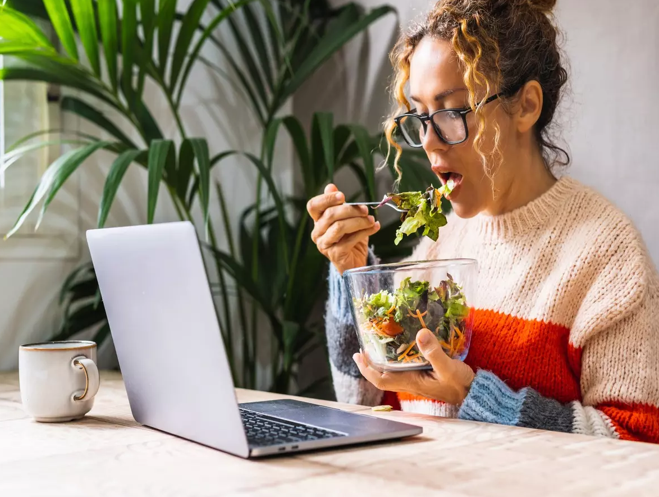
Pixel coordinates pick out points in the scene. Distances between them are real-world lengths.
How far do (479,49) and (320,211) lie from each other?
0.37m

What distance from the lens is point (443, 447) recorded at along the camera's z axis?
0.77 metres

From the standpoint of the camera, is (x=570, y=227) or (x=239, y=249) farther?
(x=239, y=249)

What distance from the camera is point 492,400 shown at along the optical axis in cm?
99

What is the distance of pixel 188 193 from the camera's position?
2.09m

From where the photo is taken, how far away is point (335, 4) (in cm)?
221

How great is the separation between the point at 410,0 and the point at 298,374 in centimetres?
115

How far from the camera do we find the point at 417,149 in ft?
6.23

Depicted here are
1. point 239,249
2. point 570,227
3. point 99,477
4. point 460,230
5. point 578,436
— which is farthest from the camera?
point 239,249

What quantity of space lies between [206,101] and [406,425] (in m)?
1.52

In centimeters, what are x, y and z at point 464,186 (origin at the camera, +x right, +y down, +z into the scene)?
(23, -11, 125)

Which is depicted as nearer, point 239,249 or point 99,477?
point 99,477

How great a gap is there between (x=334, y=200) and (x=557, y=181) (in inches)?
16.7

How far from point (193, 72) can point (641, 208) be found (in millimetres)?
1269

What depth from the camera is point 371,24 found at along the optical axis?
2105 mm

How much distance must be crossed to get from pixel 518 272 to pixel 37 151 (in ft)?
3.99

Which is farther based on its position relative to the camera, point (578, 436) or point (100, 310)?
point (100, 310)

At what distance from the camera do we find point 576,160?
1619mm

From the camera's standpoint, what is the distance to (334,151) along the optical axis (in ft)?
6.06

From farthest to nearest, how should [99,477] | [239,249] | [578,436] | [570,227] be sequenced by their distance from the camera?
1. [239,249]
2. [570,227]
3. [578,436]
4. [99,477]

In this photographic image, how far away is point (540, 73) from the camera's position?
49.6 inches

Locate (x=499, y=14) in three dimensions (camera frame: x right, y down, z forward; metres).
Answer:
(0.29, -0.40, 1.23)

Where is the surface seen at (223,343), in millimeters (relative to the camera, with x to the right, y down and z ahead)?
(-97, 87, 663)
